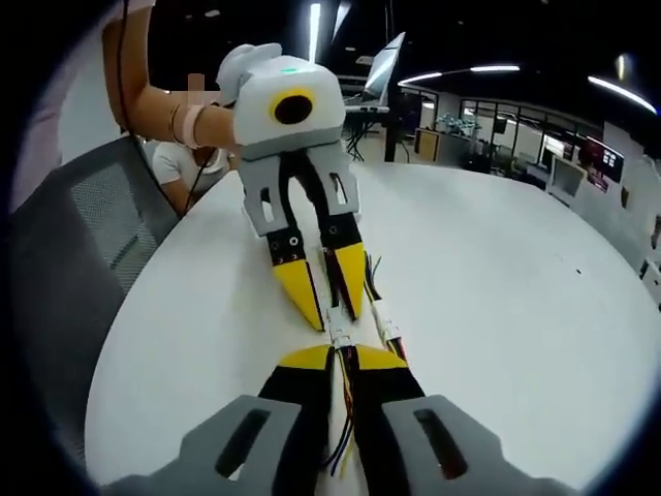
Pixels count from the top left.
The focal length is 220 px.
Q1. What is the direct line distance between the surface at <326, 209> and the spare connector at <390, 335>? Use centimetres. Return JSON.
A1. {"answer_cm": 9.6}

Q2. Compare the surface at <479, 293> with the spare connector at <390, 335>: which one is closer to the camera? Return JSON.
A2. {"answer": "spare connector at <390, 335>"}

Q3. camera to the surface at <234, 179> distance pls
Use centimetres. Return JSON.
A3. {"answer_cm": 43.9}

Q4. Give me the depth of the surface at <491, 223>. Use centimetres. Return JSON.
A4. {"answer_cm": 28.4}

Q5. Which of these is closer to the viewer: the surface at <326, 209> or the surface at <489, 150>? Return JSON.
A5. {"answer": "surface at <326, 209>"}

